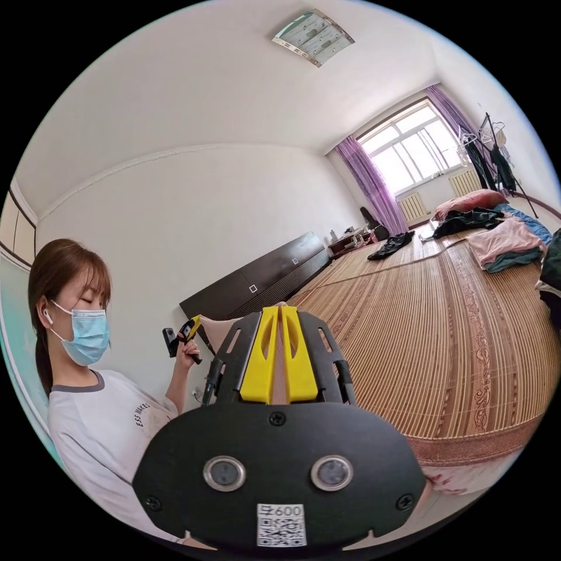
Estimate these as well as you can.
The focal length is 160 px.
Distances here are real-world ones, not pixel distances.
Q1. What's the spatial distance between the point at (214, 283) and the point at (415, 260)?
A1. 6.0 ft

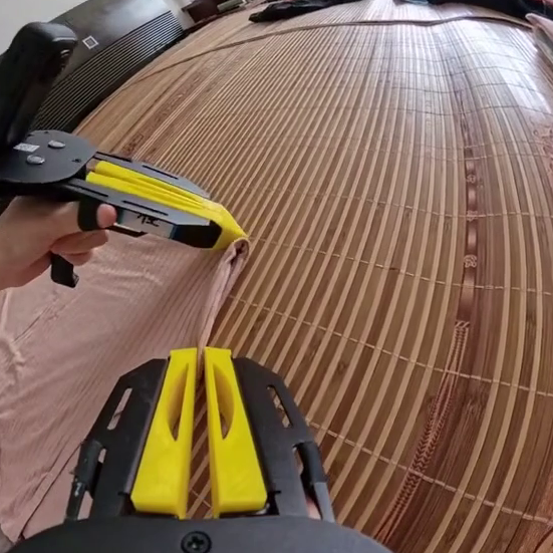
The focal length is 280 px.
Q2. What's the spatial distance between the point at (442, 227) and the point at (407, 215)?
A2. 0.1 ft

